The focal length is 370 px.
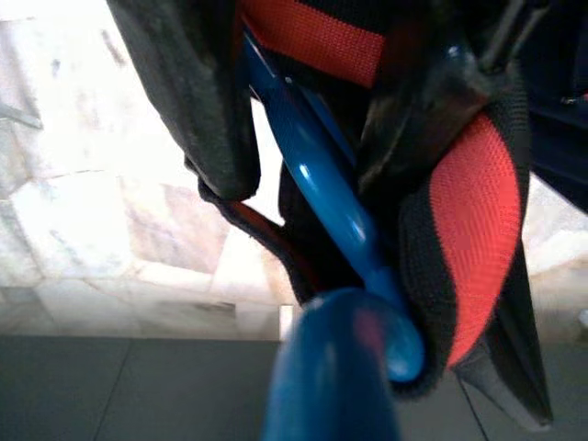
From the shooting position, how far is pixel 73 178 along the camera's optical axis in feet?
2.92

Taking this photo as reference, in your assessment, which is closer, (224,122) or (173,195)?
(224,122)

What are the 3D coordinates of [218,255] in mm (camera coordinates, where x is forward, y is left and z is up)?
(1030, 214, -84)

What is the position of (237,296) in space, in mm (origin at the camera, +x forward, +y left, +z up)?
(1116, 173, -214)

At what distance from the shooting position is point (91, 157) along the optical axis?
862mm

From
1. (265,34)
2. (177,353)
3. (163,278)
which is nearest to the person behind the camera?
(265,34)

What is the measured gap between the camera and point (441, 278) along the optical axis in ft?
0.22

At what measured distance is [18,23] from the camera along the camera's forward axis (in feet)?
2.34

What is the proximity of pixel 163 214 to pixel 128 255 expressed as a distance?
181 mm

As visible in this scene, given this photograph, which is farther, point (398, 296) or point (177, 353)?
point (177, 353)

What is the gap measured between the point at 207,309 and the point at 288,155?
1.12 meters

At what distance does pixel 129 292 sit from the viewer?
1092mm

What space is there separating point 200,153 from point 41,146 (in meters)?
0.97

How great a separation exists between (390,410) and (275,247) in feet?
0.18

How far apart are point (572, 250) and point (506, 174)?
1295 millimetres

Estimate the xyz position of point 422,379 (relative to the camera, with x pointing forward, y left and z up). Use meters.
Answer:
(0.071, -0.025, -0.030)

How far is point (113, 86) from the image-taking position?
0.78 m

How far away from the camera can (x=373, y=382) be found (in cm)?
6.7

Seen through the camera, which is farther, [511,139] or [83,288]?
[83,288]

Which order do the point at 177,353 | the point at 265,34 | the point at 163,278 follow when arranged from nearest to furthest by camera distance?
the point at 265,34, the point at 177,353, the point at 163,278

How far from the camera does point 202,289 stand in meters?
1.10

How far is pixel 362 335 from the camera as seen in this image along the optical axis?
0.221 ft

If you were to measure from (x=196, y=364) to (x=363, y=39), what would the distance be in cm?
88.1
